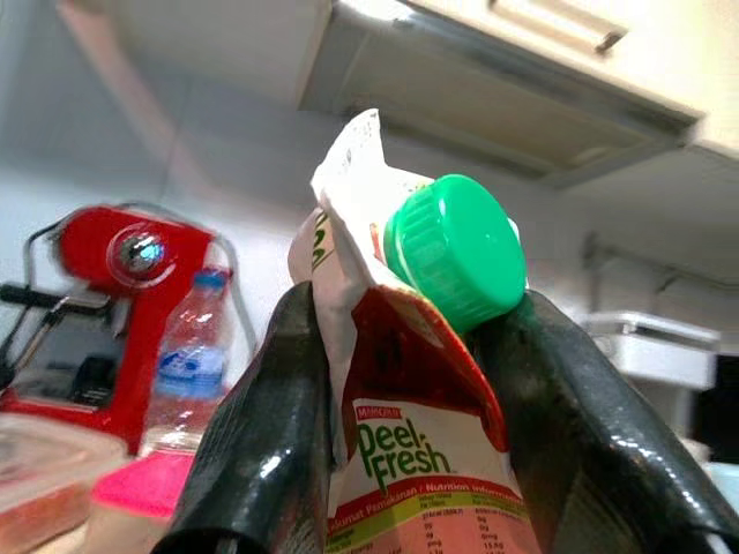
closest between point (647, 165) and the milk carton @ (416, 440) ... the milk carton @ (416, 440)
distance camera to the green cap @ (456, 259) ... 6.9 centimeters
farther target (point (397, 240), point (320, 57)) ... point (320, 57)
